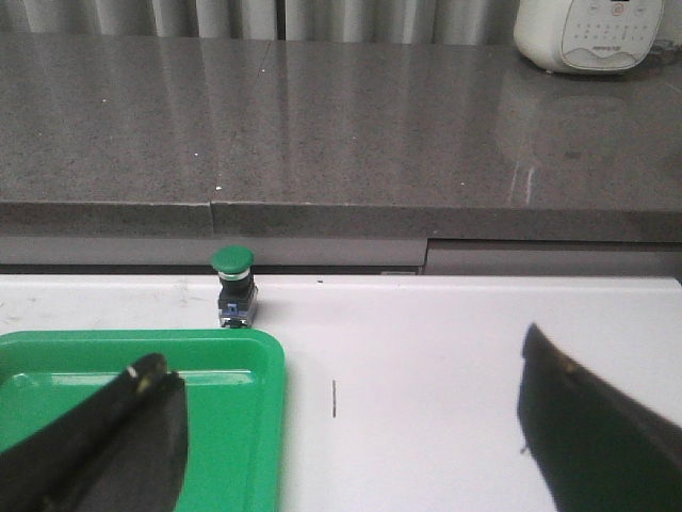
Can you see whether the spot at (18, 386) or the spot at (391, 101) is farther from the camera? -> The spot at (391, 101).
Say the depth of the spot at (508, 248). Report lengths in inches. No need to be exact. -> 22 inches.
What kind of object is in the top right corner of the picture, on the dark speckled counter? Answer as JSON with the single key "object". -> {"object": "white kitchen appliance with a control panel"}
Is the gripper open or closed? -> The gripper is open.
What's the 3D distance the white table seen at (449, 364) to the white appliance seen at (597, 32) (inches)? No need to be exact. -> 25 inches.
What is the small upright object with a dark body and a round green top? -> It is a small bottle with a green cap.
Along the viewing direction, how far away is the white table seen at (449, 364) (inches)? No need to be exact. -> 19 inches.
